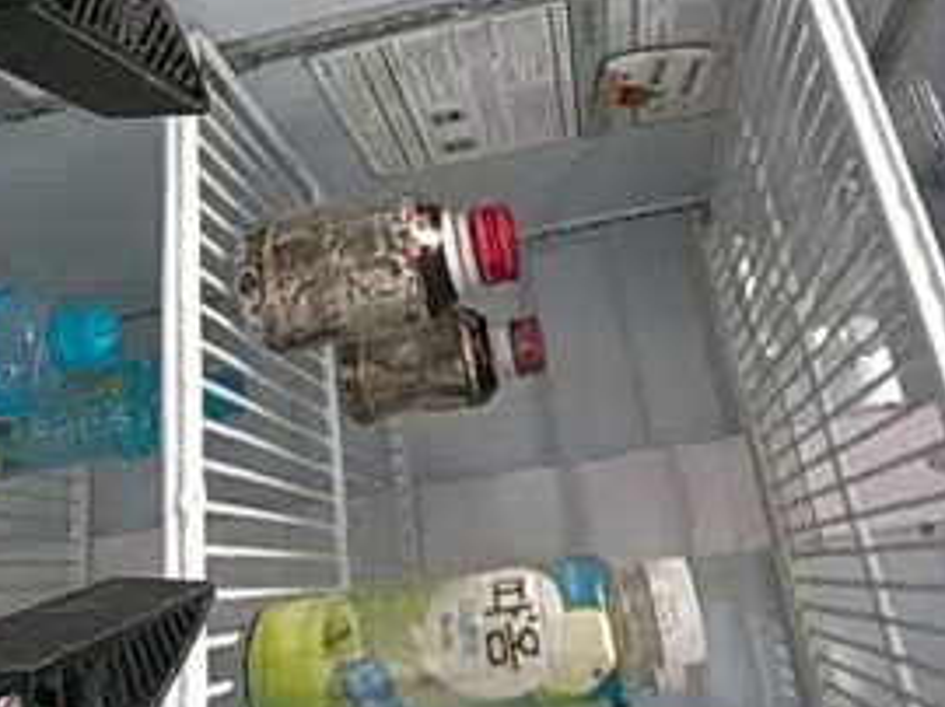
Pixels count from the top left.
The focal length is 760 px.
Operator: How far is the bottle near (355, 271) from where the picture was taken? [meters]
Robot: I'd estimate 0.339 meters.
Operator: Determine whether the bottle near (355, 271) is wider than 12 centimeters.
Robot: no
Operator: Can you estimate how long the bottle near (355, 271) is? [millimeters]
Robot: About 128 millimeters.
